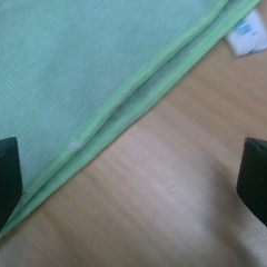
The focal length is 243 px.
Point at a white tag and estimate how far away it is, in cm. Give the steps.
Pixel: (248, 31)
Edge pixels: (229, 45), (265, 26)
Size in the image = √((265 − 229)² + (45 − 26)²) = 41 px
Real size ≈ 2.4 cm
Depth = focal length × real size ÷ size in the image = 243 × 2.4 ÷ 41 = 14.2 cm
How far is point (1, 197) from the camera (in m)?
0.073
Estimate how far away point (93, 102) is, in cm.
12.0
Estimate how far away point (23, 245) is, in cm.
10.1
